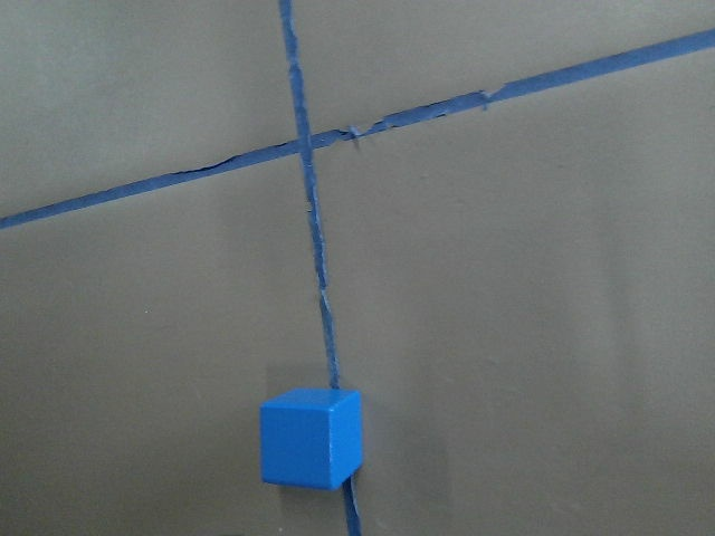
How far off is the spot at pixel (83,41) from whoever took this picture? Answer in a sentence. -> The depth of the spot at pixel (83,41) is 440 mm.
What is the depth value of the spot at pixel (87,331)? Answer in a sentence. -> From where the picture was taken, the spot at pixel (87,331) is about 434 mm away.
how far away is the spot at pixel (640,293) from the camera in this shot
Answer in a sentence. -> In camera coordinates, the spot at pixel (640,293) has a depth of 296 mm.
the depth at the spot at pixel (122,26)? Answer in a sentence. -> In this image, the depth of the spot at pixel (122,26) is roughly 426 mm.
